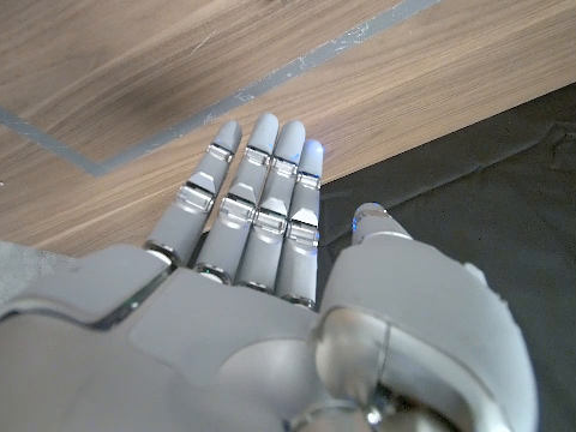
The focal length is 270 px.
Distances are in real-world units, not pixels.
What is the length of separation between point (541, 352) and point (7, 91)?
665 millimetres

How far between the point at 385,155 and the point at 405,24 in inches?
9.21

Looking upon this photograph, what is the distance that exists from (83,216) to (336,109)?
1.306ft

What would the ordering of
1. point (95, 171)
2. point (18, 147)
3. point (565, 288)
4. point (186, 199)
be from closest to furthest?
point (186, 199) → point (18, 147) → point (95, 171) → point (565, 288)

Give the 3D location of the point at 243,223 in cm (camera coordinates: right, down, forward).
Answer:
(-1.8, 0.3, 10.6)

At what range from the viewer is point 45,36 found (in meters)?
0.196

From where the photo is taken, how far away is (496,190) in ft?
1.456

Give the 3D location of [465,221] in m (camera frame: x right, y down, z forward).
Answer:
(0.280, 0.009, 0.442)

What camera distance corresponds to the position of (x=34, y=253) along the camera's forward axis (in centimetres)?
42.0

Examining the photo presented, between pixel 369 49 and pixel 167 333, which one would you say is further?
pixel 369 49

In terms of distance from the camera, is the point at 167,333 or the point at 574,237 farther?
the point at 574,237

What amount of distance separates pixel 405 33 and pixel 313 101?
0.362 feet

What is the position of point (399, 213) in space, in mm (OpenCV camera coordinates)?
(190, -4, 474)

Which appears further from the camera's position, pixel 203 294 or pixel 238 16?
pixel 238 16

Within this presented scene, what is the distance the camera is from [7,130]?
0.805 feet

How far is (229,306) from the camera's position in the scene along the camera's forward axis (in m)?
0.069

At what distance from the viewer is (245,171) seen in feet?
0.388

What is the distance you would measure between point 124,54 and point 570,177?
0.600m

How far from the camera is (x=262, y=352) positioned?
0.193ft

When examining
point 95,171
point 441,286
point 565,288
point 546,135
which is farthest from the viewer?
point 546,135

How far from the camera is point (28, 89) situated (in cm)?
22.2

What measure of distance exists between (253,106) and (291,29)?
84 mm

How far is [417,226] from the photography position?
45.9 centimetres
